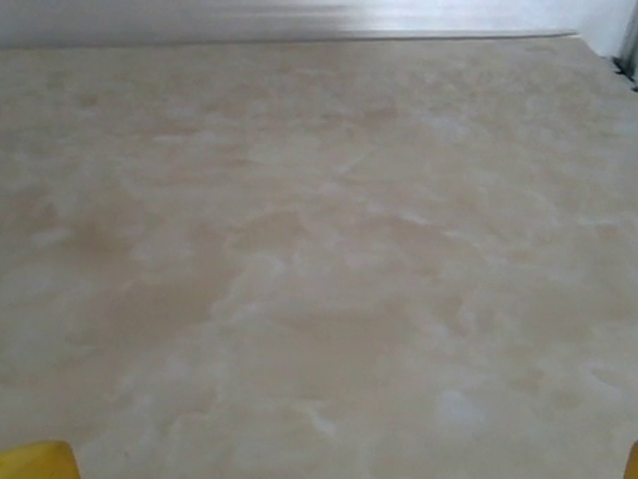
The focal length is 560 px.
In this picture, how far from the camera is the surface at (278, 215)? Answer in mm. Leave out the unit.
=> 282
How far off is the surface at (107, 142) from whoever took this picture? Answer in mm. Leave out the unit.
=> 331
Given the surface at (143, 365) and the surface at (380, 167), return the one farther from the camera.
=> surface at (380, 167)
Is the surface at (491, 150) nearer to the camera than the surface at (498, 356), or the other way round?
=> surface at (498, 356)
